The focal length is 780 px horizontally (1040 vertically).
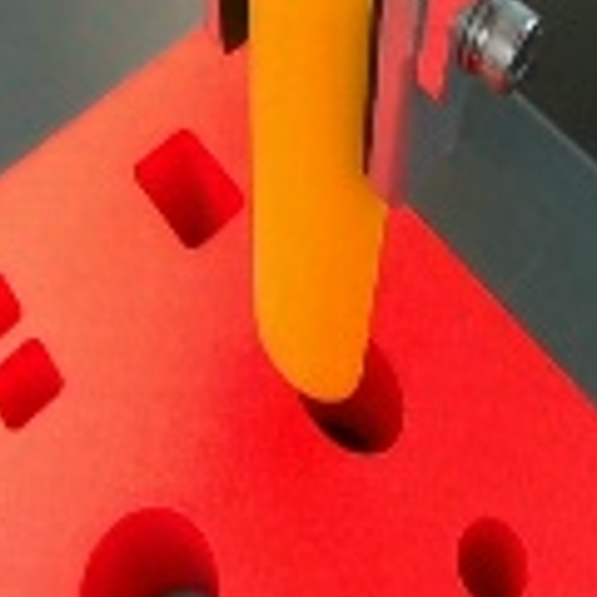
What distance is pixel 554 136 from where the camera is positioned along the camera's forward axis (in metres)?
0.327

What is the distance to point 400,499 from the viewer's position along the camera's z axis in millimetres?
209

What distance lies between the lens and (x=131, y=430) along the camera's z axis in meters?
0.218

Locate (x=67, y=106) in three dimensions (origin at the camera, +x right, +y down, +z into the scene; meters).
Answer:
(-0.103, -0.064, 0.339)

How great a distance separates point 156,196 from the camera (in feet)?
0.894

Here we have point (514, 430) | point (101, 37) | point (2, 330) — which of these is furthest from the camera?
point (101, 37)

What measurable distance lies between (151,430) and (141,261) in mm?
44

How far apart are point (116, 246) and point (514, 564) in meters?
0.137

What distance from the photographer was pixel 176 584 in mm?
245

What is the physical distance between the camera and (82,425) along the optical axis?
219mm

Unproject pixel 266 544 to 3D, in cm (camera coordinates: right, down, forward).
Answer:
(-0.9, 4.8, 20.4)

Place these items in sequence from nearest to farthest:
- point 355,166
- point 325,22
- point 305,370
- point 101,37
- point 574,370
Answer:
point 325,22
point 355,166
point 305,370
point 574,370
point 101,37

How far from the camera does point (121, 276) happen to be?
0.788 ft

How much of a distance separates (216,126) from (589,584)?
157 millimetres

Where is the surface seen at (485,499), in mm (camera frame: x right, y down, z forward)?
(49, 40, 209)

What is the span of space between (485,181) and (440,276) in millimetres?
91

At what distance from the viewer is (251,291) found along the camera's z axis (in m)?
0.238

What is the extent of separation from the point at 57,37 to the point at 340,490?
23.2 cm

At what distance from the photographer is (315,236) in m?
0.161

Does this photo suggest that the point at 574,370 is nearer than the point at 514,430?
No

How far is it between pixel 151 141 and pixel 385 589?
0.136 metres

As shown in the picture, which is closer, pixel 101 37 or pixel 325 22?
pixel 325 22

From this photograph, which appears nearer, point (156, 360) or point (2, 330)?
point (156, 360)
